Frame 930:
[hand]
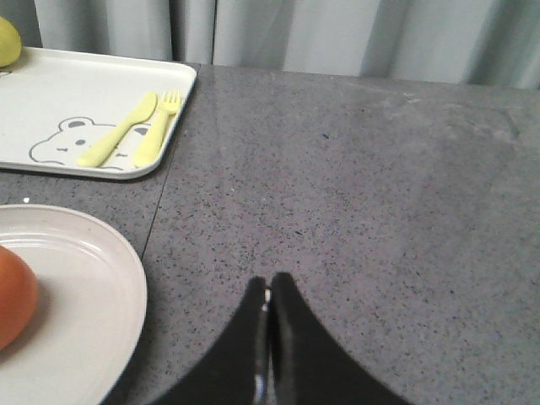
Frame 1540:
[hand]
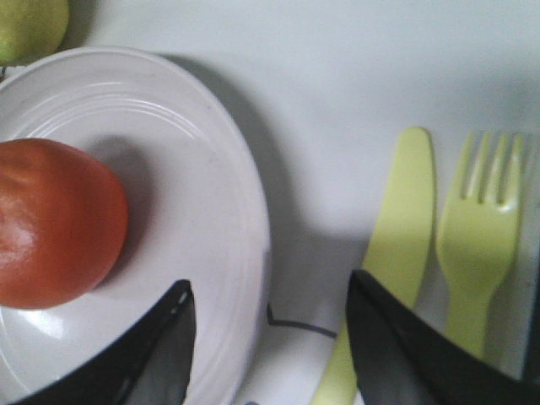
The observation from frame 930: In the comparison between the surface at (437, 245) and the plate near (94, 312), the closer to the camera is the plate near (94, 312).
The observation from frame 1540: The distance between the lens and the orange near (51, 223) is 0.149 metres.
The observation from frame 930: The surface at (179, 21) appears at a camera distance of 0.614 metres.
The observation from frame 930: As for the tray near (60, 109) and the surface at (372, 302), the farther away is the tray near (60, 109).
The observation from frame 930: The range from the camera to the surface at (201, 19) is 0.598 metres.
